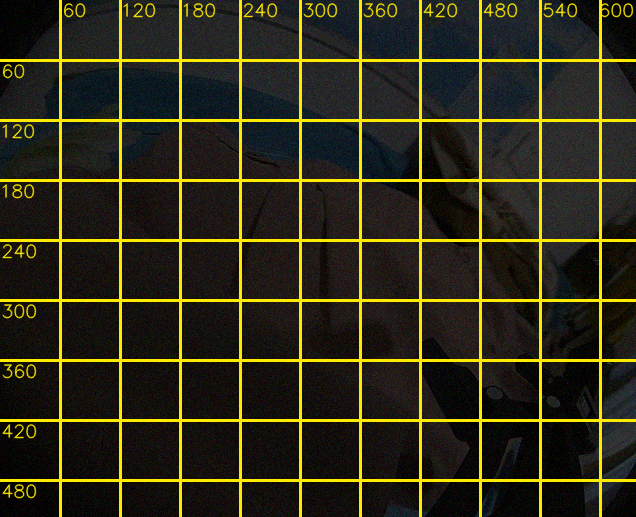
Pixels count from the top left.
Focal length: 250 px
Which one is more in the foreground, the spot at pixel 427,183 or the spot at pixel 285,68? The spot at pixel 285,68 is in front.
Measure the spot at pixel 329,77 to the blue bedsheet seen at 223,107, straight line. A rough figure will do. Best guess: 6 in.
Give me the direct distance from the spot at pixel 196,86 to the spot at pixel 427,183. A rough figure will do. Somewhere around 14 in.
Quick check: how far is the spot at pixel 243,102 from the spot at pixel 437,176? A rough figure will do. It's about 11 in.
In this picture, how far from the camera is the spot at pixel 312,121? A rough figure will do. 11 in, roughly.
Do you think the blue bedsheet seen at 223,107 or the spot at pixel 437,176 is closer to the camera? That's the blue bedsheet seen at 223,107.
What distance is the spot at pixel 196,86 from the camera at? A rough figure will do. Roughly 8 in from the viewpoint.
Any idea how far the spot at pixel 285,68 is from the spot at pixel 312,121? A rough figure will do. Close to 3 in.
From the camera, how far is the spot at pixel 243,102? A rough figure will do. 9 in, roughly.
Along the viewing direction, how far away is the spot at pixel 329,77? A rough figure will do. Its depth is about 9 in.
